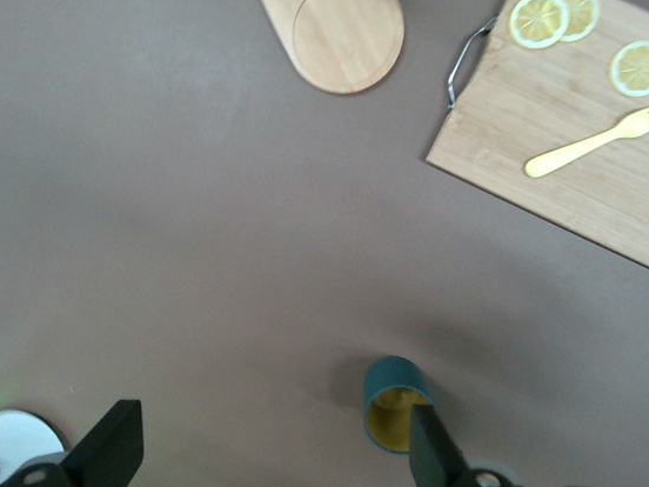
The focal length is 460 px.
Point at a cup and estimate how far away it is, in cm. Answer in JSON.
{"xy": [394, 380], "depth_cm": 52.8}
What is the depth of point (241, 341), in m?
0.610
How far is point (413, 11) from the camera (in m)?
0.528
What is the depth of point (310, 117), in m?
0.558
